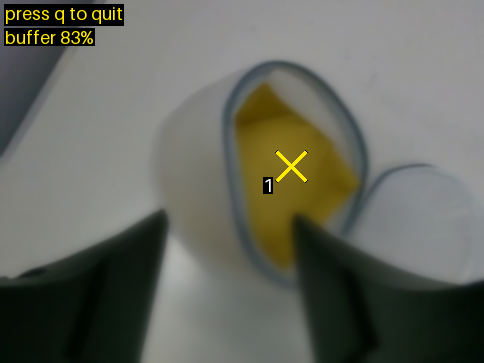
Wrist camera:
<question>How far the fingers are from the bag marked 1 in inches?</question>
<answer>Something like 4.4in.</answer>
